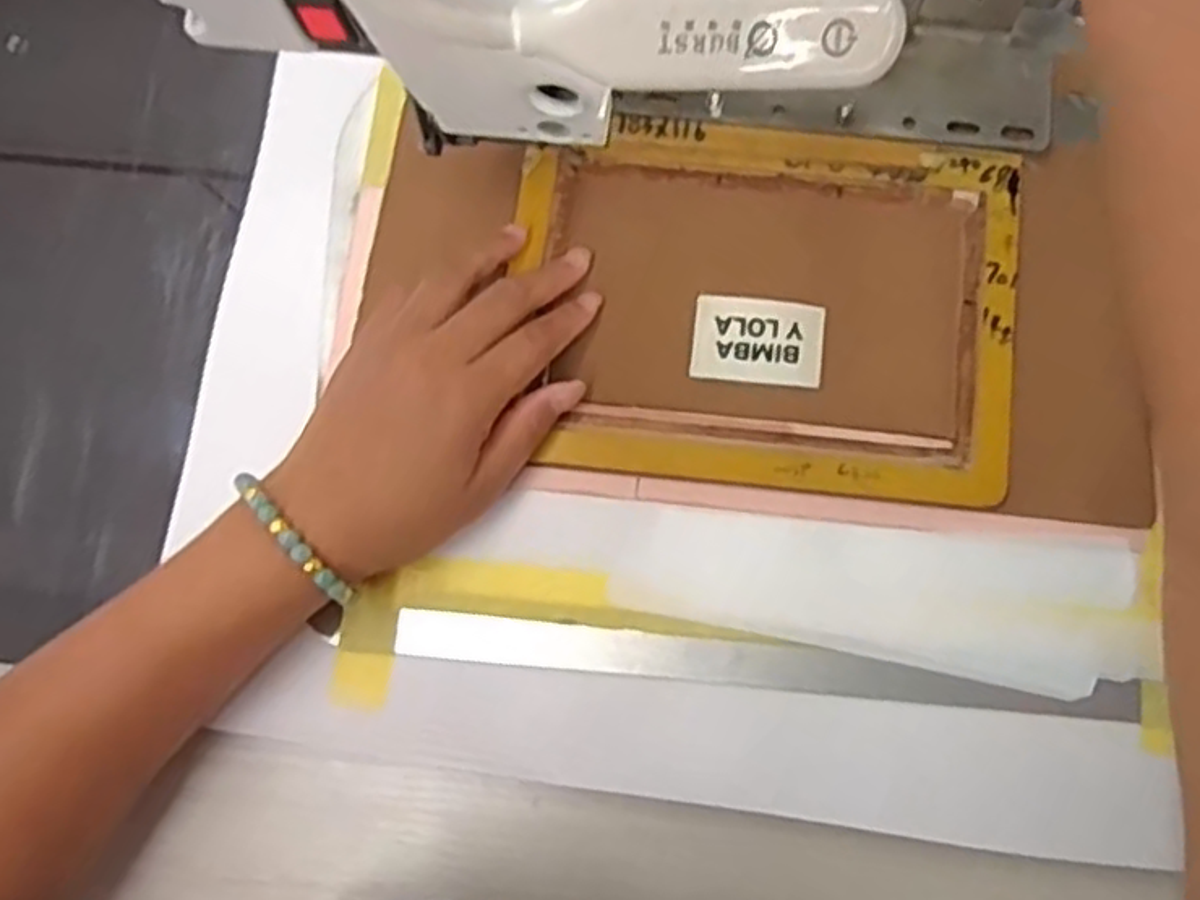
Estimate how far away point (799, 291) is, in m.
0.412
